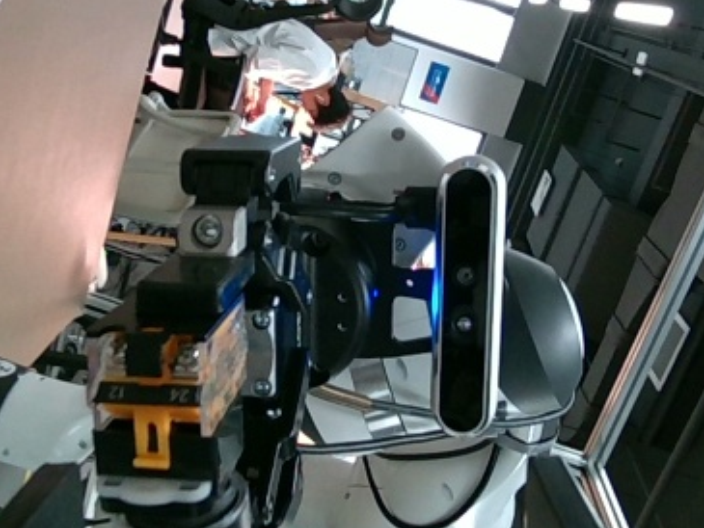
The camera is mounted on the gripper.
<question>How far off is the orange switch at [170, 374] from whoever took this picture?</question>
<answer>around 7.0 inches</answer>
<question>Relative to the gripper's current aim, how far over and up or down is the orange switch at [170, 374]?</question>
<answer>1.4 inches left, then 0.6 inches up</answer>
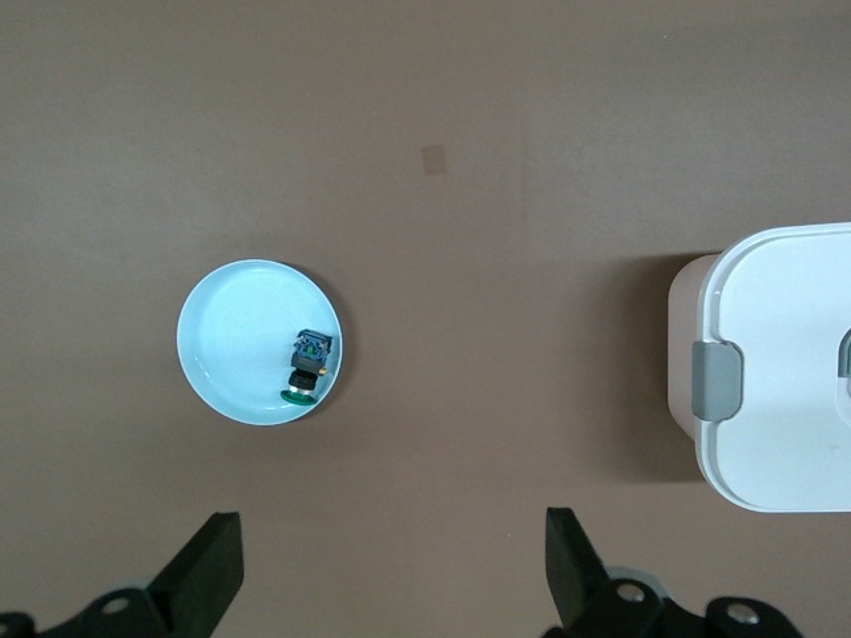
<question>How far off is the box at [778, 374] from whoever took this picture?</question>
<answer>around 16.0 inches</answer>
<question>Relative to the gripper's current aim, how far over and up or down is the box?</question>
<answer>11.3 inches right, then 0.1 inches up</answer>
